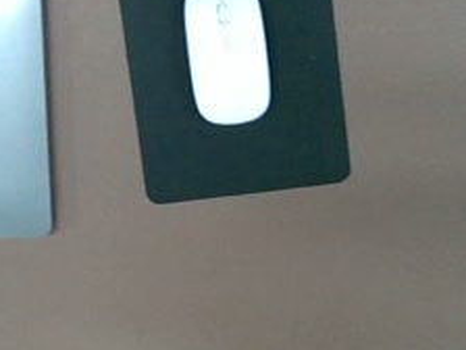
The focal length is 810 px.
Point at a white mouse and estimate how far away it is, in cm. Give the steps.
Position in the image: (221, 9)
Opposite edges: (188, 55), (264, 46)
Size in the image = sqrt((264 - 188)^2 + (55 - 46)^2) = 77 px
Physical size: about 5.8 cm
Distance from the camera = focal length * physical size / size in the image = 810 * 5.8 / 77 = 61.0 cm
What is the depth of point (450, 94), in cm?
63.0
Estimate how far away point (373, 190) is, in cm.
64.3
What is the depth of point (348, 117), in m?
0.636
